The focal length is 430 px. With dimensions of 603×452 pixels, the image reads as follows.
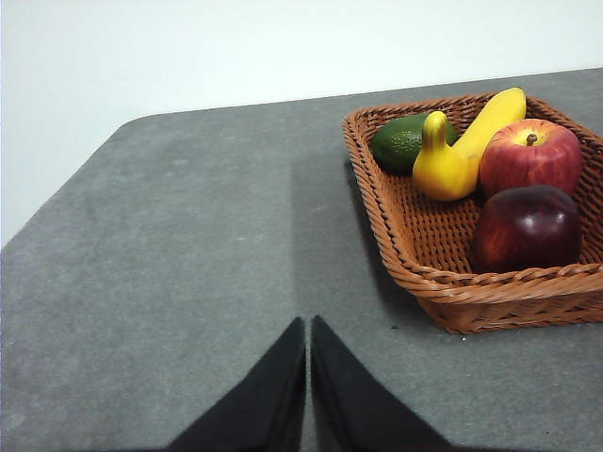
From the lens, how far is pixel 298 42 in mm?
668

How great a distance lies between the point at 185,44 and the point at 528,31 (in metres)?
0.537

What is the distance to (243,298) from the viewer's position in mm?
312

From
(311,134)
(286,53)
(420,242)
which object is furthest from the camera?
(286,53)

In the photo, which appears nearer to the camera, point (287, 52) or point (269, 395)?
point (269, 395)

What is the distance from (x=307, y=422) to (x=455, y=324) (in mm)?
102

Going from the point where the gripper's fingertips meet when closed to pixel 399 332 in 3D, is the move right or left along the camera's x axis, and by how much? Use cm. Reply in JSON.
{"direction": "right", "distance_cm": 5.7}

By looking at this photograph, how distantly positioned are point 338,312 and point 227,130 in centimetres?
41.0

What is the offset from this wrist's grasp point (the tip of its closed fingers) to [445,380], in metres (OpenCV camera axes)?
(0.075, 0.056, 0.116)

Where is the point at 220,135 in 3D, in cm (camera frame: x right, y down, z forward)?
(-12.5, -13.1, 60.9)

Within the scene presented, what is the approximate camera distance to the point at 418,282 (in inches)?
8.59

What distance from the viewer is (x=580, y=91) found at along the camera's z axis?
617mm

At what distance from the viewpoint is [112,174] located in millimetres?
523

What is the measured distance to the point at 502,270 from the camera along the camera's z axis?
0.263 m

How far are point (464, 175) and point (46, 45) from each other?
2.129 ft

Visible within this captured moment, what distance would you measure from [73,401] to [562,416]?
0.877ft

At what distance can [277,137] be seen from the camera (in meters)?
0.580

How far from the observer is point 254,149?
0.551 m

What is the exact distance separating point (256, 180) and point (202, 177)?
0.225ft

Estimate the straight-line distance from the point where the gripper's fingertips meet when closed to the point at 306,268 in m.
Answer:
0.211

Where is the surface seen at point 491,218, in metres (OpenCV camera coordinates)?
(0.114, -0.005, 0.268)

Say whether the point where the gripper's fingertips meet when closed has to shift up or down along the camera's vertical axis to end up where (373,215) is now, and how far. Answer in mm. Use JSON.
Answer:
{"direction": "up", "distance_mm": 37}

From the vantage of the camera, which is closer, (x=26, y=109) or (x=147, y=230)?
(x=147, y=230)

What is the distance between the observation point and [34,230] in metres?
0.424

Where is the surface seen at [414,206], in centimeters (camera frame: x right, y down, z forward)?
(9.3, -1.8, 37.7)

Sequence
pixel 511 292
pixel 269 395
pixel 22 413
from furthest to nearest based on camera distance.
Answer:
pixel 22 413
pixel 511 292
pixel 269 395

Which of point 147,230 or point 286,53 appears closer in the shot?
point 147,230
